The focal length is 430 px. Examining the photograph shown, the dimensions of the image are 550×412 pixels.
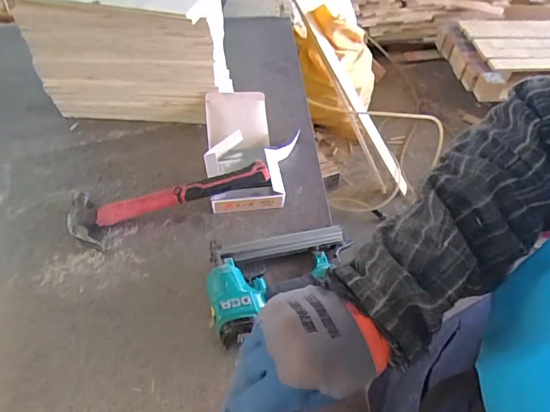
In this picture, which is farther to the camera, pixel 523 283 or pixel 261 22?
pixel 261 22

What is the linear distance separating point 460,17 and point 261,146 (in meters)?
2.23

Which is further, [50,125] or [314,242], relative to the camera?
[50,125]

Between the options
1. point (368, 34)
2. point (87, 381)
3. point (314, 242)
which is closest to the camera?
point (87, 381)

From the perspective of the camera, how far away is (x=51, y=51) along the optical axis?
81.0 centimetres

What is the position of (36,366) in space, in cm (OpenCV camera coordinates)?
(-31.1, 21.0, 55.5)

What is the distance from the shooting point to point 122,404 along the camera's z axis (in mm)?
528

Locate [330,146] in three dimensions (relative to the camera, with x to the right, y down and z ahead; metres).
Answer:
(0.268, -0.284, 2.038)

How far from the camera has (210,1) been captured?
79.1 cm

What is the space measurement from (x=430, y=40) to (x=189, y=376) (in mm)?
2516

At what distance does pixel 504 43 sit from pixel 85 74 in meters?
2.21

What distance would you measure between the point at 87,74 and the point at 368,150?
1280 mm

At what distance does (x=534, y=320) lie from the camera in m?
0.29

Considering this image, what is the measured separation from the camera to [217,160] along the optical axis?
0.79m

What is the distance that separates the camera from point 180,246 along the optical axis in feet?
2.22

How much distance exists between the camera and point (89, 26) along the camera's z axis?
0.77 meters

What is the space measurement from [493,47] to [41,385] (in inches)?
96.19

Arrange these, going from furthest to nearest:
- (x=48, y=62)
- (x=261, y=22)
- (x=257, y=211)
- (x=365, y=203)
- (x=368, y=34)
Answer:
(x=368, y=34) → (x=365, y=203) → (x=261, y=22) → (x=48, y=62) → (x=257, y=211)

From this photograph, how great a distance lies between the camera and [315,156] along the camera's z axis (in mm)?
839

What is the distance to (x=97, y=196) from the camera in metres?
0.74

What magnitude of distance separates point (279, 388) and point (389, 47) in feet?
8.20

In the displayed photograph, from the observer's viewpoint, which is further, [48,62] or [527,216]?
[48,62]

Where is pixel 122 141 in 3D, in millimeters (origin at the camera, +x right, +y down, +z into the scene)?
(-310, -131, 863)
